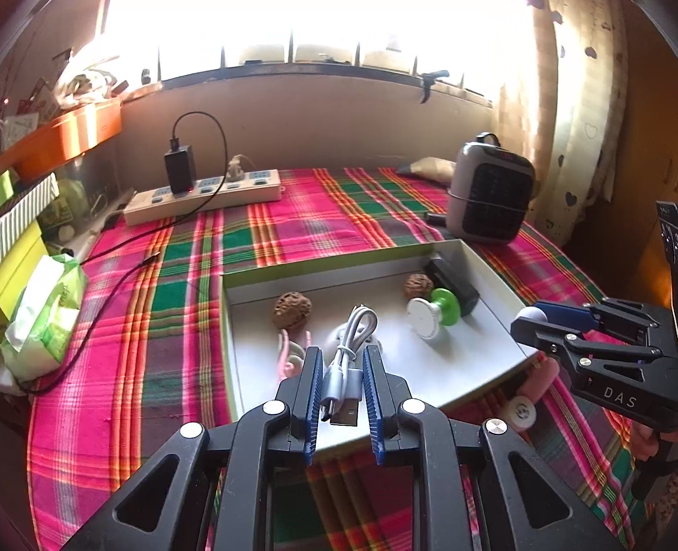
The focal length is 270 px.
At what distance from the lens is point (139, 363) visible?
16.8 cm

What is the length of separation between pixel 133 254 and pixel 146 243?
2.5cm

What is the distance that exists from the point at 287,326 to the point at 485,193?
274mm

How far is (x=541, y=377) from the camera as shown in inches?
6.27

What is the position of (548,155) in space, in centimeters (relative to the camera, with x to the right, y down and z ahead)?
(42.7, -25.1, 39.3)

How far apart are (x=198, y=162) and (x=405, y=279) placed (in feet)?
1.576

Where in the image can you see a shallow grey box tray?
(341, 254)

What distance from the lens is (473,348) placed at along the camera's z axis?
20.6 centimetres

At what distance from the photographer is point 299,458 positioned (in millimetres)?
63

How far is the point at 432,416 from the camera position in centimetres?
7.1

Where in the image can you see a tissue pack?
(41, 320)

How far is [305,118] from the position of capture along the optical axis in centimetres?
49.6

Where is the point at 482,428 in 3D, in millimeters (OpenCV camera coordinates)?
(42, 45, 62)

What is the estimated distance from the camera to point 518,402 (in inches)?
5.85

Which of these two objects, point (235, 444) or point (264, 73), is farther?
point (264, 73)

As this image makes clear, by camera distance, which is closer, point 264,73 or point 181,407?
point 181,407

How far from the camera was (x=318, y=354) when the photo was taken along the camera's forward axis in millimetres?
113

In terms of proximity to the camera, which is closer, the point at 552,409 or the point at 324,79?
the point at 552,409

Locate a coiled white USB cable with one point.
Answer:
(348,351)

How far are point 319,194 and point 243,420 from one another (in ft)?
1.269
